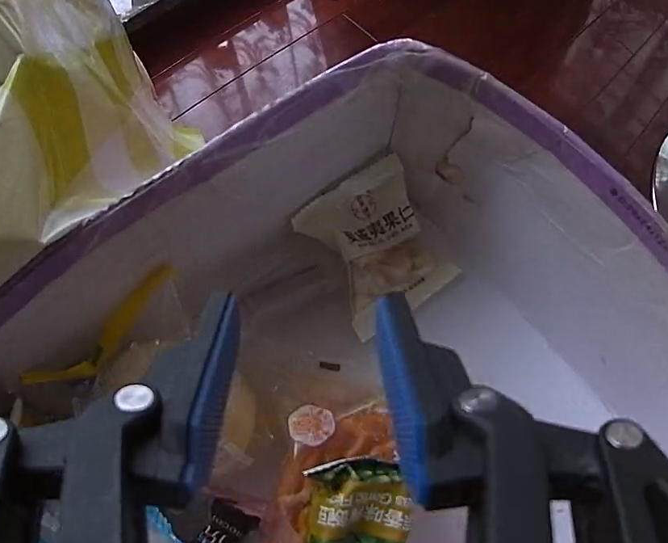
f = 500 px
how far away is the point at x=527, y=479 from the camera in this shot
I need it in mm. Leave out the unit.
64
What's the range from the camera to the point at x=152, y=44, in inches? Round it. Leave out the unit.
37
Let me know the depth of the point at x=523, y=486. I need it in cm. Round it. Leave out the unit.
6
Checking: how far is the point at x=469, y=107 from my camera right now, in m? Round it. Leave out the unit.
0.18
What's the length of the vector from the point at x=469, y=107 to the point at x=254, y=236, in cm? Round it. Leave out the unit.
12
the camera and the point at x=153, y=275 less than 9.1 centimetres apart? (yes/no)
No
